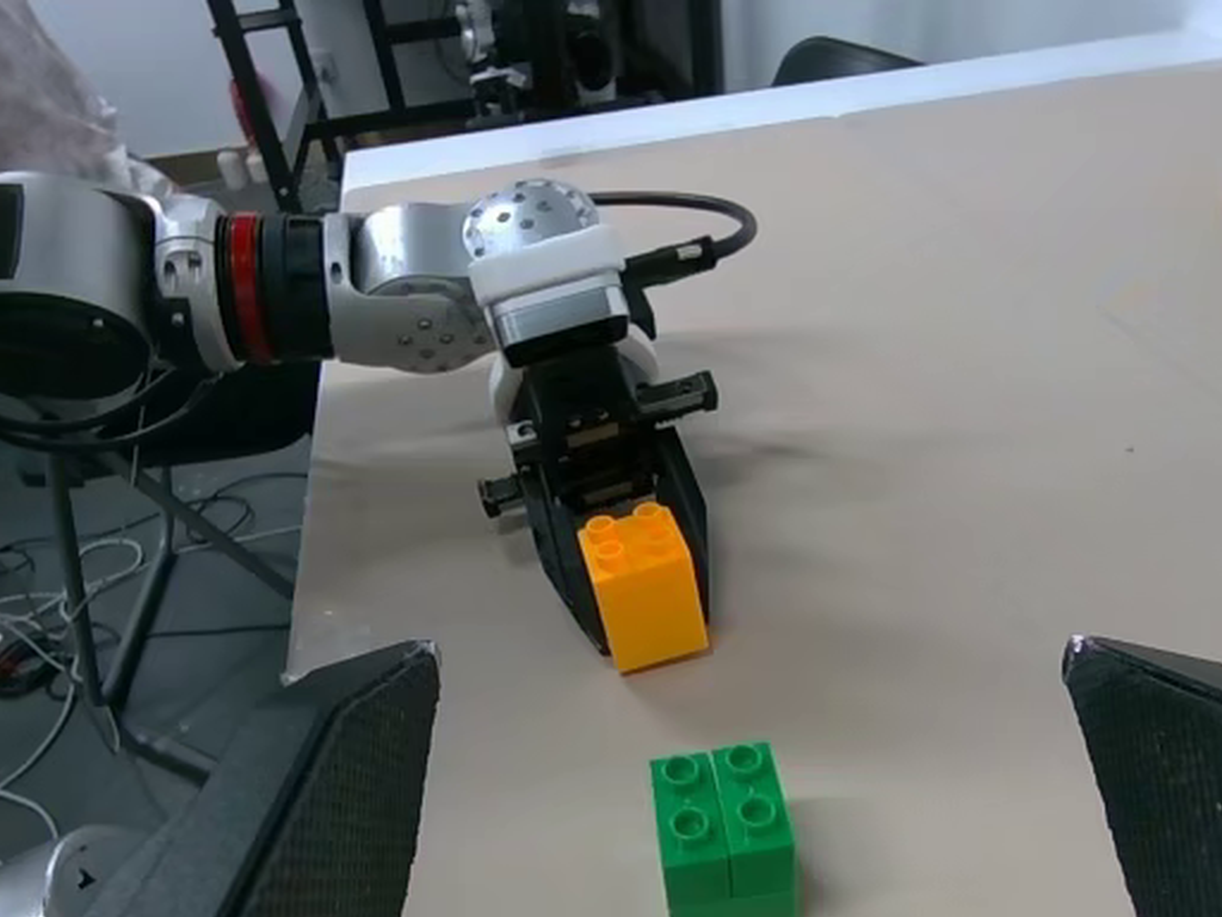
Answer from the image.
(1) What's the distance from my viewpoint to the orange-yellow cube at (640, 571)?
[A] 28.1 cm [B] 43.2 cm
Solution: A
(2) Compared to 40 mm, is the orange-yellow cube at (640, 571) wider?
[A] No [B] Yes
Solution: A
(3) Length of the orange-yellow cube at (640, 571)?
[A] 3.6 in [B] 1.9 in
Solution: B
